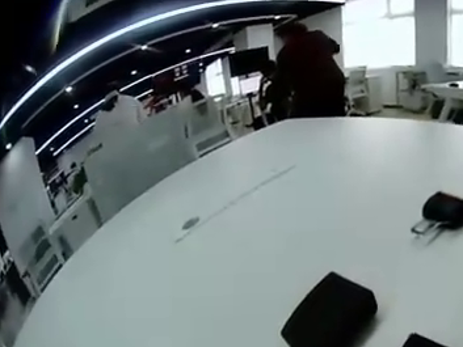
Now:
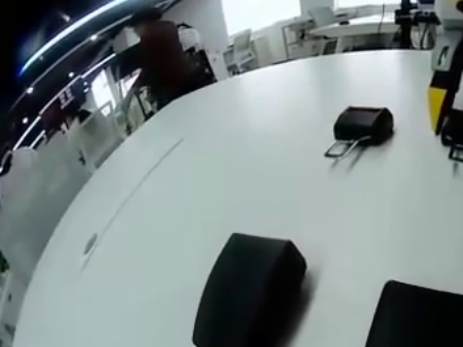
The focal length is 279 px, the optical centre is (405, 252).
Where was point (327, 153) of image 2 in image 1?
[412, 229]
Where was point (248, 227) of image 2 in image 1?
[341, 265]
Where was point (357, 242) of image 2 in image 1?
[418, 303]
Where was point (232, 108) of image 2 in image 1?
[341, 152]
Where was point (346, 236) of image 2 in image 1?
[412, 296]
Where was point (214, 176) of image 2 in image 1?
[318, 213]
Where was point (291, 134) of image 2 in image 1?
[389, 197]
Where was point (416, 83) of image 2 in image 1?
out of view
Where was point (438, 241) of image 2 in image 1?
out of view
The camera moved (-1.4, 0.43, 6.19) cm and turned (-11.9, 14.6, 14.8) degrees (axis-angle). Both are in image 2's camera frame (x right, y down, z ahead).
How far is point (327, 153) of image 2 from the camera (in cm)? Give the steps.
Same point in image 1: (412, 229)
Lens distortion: too large to triangulate
Depth ≈ 23.7 cm
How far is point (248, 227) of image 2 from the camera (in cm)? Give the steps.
Same point in image 1: (341, 265)
Lens distortion: too large to triangulate
Depth ≈ 19.2 cm
